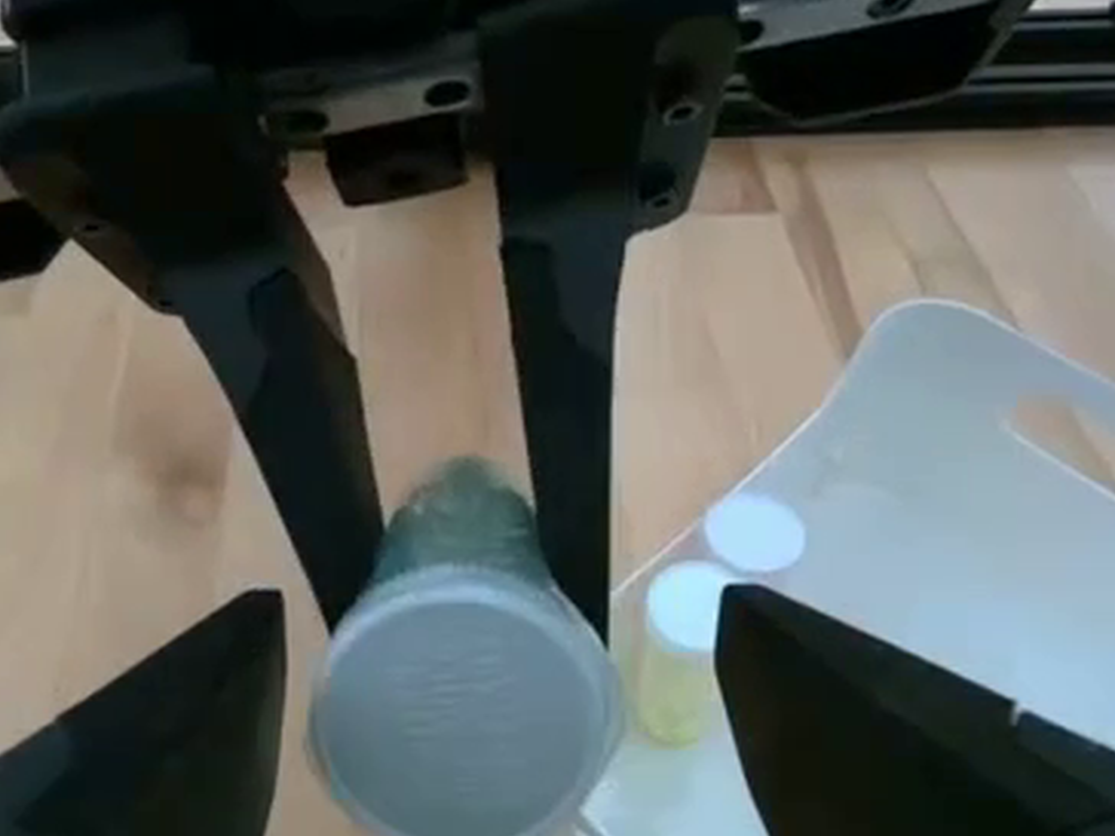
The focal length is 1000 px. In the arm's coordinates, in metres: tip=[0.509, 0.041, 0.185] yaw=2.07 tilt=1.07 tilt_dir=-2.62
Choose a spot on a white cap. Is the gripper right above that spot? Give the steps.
White cap: at (461, 705)
Spot straight below the gripper: (524, 639)
Offset right in the picture ≈ -0.007 m
Offset up in the picture ≈ -0.015 m
Picture right, in the arm's axes = (cos(yaw), sin(yaw)) = (cos(2.07), sin(2.07)) = (-0.479, 0.878)
Picture up, in the arm's axes = (-sin(yaw), cos(yaw)) = (-0.878, -0.479)
Move = offset right × picture right + offset up × picture up = -0.007 × (-0.479, 0.878) + (-0.015) × (-0.878, -0.479) = (0.017, 0.001) m
Goal = tip + move = (0.509, 0.041) + (0.017, 0.001) = (0.526, 0.042) m
Distance to move = √(0.017² + 0.001²) = 0.017 m
Lined up (within 0.02 m)? 0.017 < 0.02, so yes
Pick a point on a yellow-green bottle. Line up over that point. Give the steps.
Yellow-green bottle: at (678, 669)
Spot straight below the gripper: (524, 639)
Offset right in the picture ≈ 0.049 m
Offset up in the picture ≈ 0.075 m (measured in the arm's xy plane; from this camera angle, the point appears below the landing spot)
Picture right, in the arm's axes = (cos(yaw), sin(yaw)) = (cos(2.07), sin(2.07)) = (-0.479, 0.878)
Picture up, in the arm's axes = (-sin(yaw), cos(yaw)) = (-0.878, -0.479)
Move = offset right × picture right + offset up × picture up = 0.049 × (-0.479, 0.878) + 0.075 × (-0.878, -0.479) = (-0.089, 0.007) m
Goal = tip + move = (0.509, 0.041) + (-0.089, 0.007) = (0.420, 0.048) m
Distance to move = √((-0.089)² + 0.007²) = 0.089 m
Lined up already (within 0.02 m)? 0.089 ≥ 0.02, so no
